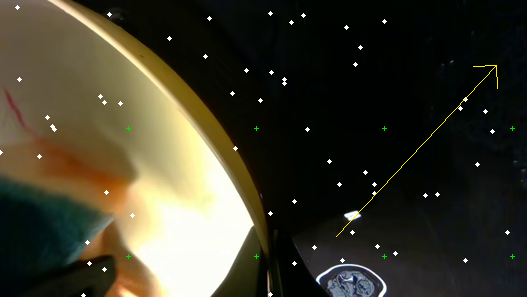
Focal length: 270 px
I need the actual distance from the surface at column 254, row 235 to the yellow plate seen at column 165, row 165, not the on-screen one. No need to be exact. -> 4 cm
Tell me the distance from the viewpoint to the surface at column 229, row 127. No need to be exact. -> 9 cm
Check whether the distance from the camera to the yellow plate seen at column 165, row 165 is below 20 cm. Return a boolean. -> True
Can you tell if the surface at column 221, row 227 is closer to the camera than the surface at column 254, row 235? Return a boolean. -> False
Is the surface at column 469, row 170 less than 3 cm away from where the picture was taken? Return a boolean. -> False
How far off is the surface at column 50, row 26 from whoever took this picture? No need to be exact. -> 9 cm
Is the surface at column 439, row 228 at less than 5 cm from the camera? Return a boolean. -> False
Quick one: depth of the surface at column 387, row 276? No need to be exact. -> 9 cm
